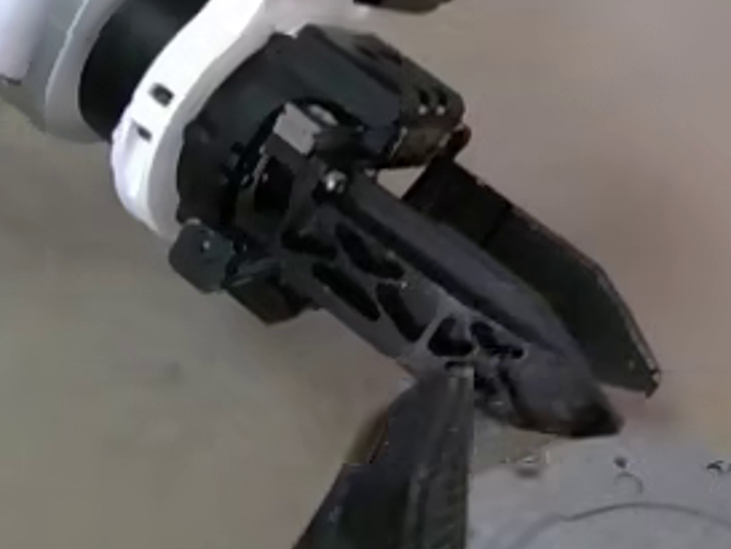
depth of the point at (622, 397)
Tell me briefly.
0.242 meters, roughly.
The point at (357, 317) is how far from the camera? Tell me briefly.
I'd estimate 0.217 meters.
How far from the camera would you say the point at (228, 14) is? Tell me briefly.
0.211 meters from the camera.
